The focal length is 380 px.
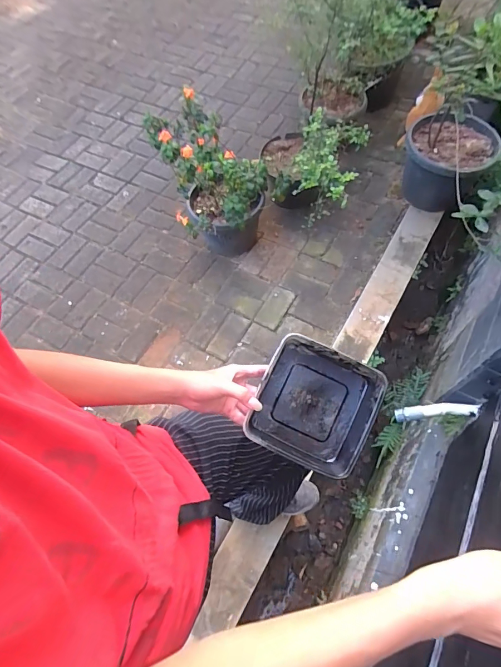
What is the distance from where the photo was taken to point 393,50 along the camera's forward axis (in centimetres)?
154.5

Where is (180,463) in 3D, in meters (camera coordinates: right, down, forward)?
(-0.103, 0.192, 0.564)

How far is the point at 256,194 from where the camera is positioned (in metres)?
1.469

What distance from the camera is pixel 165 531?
43.5 centimetres

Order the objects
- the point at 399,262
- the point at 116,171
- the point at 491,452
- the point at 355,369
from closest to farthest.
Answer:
the point at 355,369 < the point at 491,452 < the point at 399,262 < the point at 116,171

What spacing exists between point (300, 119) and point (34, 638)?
2.417m

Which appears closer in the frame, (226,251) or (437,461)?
(437,461)

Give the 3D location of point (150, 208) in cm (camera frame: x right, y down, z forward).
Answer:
(-51.9, -64.9, 197.6)

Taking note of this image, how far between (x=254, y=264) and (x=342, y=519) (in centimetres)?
116.7

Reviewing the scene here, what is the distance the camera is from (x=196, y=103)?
139.7 centimetres

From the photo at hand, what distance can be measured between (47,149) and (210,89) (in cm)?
106.9

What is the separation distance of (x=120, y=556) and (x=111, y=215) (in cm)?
188.5

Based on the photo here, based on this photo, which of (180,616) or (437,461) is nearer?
(180,616)

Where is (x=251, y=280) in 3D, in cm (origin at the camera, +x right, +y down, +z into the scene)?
(0.4, -23.6, 170.6)

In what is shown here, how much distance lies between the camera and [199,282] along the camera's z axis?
68.09 inches

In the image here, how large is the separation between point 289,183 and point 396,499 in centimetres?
114.0

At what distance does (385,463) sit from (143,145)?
2067 millimetres

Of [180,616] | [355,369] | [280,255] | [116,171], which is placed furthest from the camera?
[116,171]

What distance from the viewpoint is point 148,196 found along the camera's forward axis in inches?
78.93

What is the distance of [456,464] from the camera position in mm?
1068

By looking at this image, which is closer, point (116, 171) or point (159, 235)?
point (159, 235)

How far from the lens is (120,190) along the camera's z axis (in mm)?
2009

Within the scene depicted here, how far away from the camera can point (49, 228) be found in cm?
192.2
